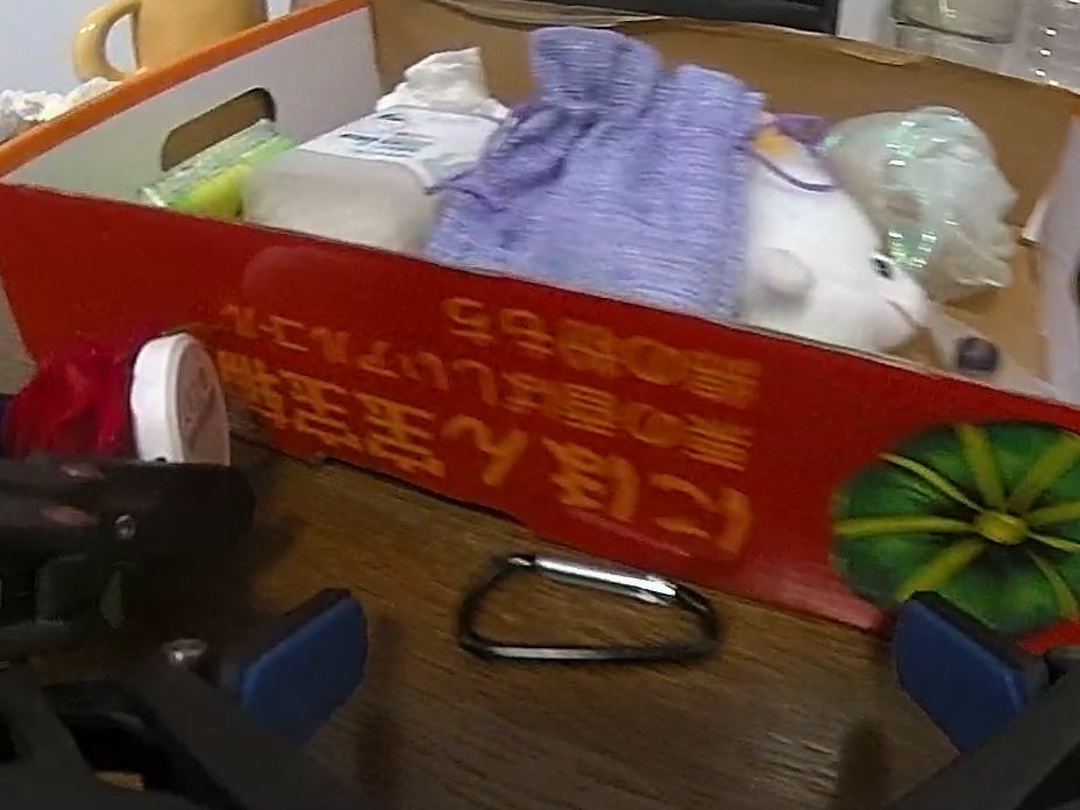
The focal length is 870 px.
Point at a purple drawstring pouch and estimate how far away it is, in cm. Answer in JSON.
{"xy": [610, 183], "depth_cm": 22.0}
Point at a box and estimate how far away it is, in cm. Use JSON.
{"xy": [746, 461], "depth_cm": 15.8}
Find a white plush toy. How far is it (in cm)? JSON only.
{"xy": [817, 272], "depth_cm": 21.7}
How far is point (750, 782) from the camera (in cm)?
14.9
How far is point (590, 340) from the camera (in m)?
0.152
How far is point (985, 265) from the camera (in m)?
0.265
